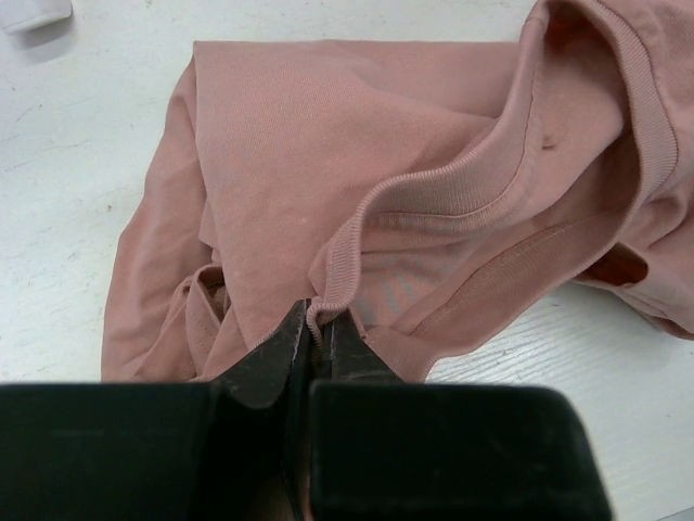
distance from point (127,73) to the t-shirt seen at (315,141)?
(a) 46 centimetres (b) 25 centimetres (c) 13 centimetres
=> (c)
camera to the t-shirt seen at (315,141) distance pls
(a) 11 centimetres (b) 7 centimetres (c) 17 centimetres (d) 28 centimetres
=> (c)
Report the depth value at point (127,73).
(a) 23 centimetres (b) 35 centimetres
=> (a)
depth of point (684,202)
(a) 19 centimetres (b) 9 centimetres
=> (a)
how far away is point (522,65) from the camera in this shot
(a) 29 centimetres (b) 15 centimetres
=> (b)
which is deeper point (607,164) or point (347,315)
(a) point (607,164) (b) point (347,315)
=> (a)
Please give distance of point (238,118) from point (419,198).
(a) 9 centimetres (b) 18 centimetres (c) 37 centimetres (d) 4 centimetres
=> (a)
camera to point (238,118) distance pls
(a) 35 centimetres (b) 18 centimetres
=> (b)
